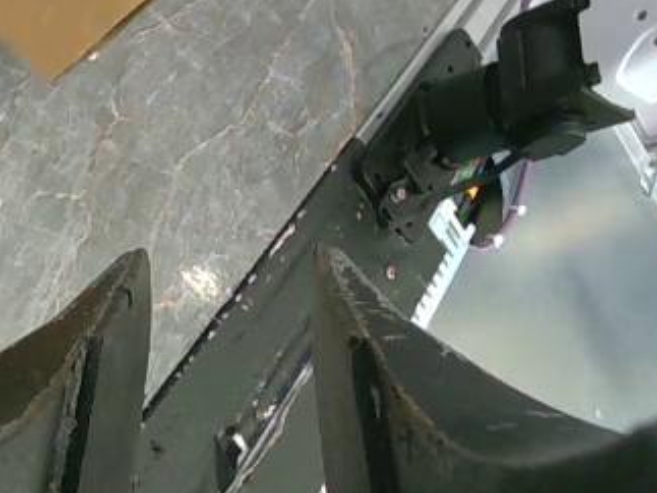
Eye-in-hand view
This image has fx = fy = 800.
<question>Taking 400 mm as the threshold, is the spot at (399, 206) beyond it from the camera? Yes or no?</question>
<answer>Yes</answer>
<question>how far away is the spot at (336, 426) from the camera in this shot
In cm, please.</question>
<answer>11.7 cm</answer>
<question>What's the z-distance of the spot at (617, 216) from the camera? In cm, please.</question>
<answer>80.7 cm</answer>
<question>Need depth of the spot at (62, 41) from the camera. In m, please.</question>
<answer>0.316 m</answer>
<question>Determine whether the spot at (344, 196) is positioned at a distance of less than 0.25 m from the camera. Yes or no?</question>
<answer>No</answer>
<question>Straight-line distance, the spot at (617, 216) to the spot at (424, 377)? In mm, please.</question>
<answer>767 mm</answer>
